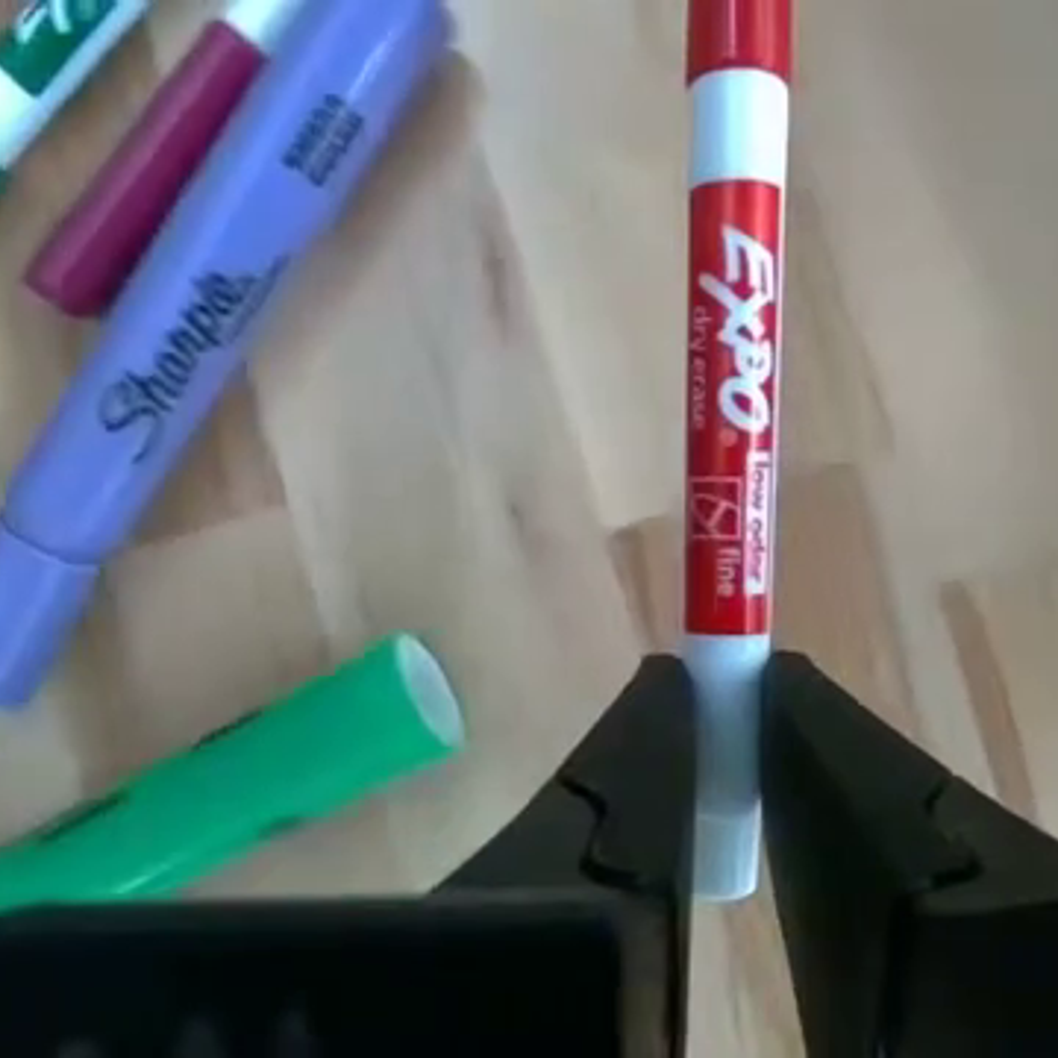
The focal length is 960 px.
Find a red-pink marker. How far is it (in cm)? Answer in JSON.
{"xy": [83, 263], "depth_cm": 13.8}
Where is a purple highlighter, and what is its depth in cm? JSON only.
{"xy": [365, 45], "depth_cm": 13.1}
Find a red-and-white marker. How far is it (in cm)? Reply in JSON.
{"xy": [718, 201], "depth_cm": 9.5}
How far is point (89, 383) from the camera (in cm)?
13.1
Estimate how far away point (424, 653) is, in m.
0.14
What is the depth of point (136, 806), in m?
0.13
